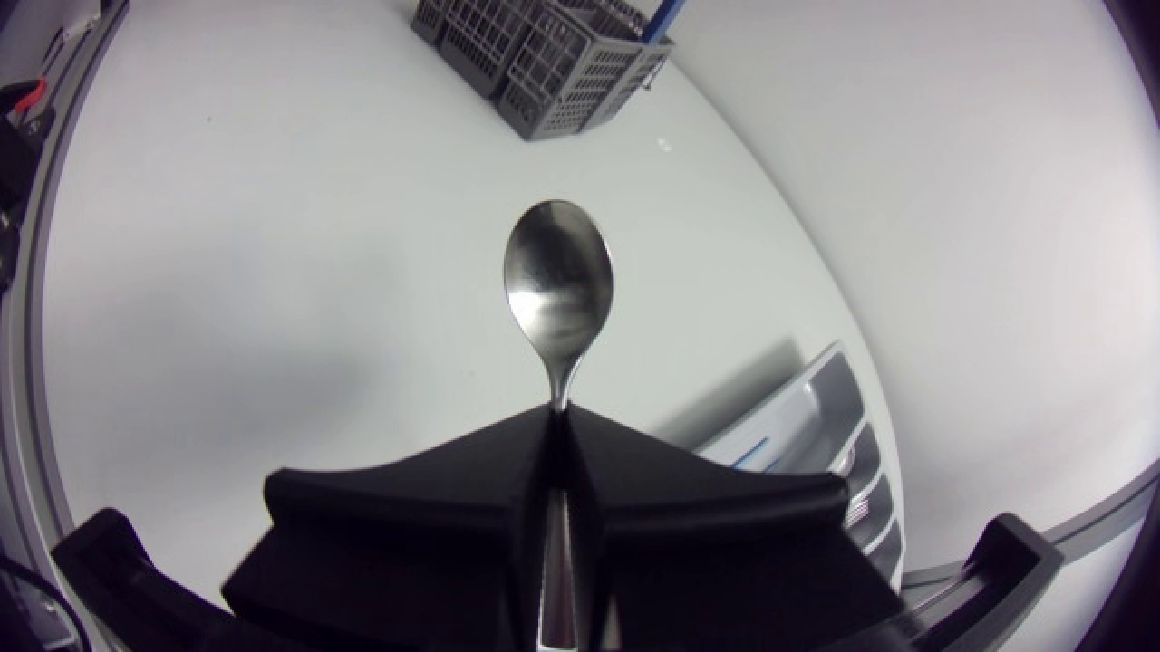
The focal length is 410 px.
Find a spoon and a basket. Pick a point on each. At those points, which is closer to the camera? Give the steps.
Spoon: at (557, 263), depth ≈ 10.5 cm
Basket: at (582, 64), depth ≈ 26.4 cm
Compare the depths: 10.5 < 26.4
Answer: spoon
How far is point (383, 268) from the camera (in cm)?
22.7
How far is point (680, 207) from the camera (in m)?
0.412
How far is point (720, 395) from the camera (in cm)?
31.7
